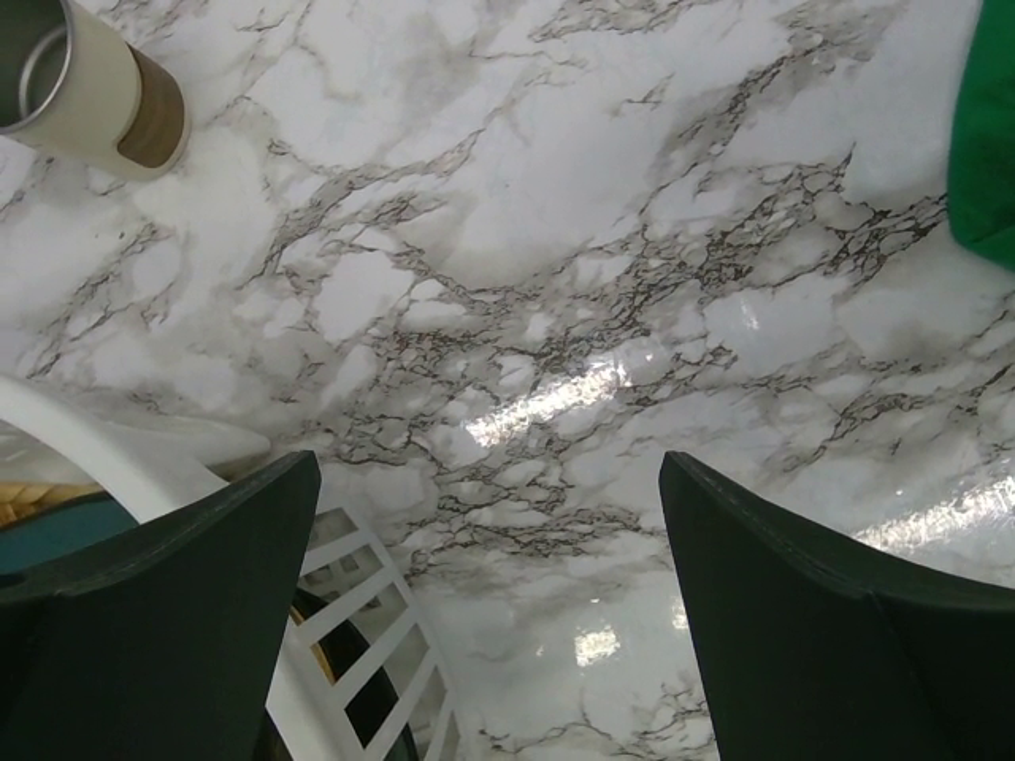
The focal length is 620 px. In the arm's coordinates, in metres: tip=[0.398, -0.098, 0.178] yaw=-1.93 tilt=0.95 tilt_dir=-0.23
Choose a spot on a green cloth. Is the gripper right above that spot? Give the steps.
Green cloth: pixel (980, 165)
Going straight down, the gripper lands at: (561, 447)
Error right in the image ≈ 0.187 m
Error up in the image ≈ 0.122 m
Image right, in the arm's axes = (cos(yaw), sin(yaw)) = (cos(-1.93), sin(-1.93)) = (-0.352, -0.936)
Image up, in the arm's axes = (-sin(yaw), cos(yaw)) = (0.936, -0.352)
Move = error right × image right + error up × image up = 0.187 × (-0.352, -0.936) + 0.122 × (0.936, -0.352) = (0.048, -0.218) m
Target = tip + move = (0.398, -0.098) + (0.048, -0.218) = (0.446, -0.316) m
Length of the move = √(0.048² + (-0.218)²) = 0.223 m
Lined up (within 0.02 m)? 0.223 ≥ 0.02, so no
